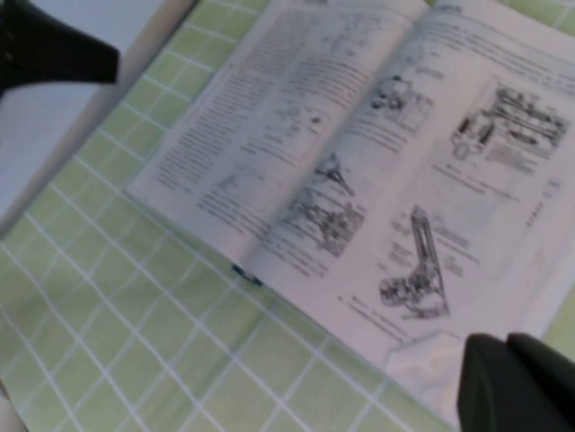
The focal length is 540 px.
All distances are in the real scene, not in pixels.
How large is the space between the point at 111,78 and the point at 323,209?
16.5 centimetres

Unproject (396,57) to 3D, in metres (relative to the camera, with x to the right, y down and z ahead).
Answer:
(0.090, -0.129, 0.421)

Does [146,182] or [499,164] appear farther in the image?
[146,182]

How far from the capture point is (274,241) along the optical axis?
15.42 inches

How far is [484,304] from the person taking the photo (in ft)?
1.052

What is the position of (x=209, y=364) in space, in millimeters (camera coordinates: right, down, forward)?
(-49, 98, 380)

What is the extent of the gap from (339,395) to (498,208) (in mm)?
153

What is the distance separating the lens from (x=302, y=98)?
0.444m

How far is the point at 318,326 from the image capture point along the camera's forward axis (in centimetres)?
35.7

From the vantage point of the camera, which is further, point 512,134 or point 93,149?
point 93,149

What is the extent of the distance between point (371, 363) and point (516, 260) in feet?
0.348

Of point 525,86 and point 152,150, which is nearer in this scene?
point 525,86

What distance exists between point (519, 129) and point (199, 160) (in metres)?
0.249

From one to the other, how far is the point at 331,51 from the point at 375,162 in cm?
12.4

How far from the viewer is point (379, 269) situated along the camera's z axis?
35.4cm

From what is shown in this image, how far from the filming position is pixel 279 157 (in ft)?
1.402

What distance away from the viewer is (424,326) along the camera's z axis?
329 millimetres

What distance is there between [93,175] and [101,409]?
0.228 meters

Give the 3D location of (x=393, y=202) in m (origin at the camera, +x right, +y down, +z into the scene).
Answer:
(0.077, -0.015, 0.368)

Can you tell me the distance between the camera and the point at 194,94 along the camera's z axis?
50.8 cm

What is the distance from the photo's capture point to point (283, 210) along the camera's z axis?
406mm
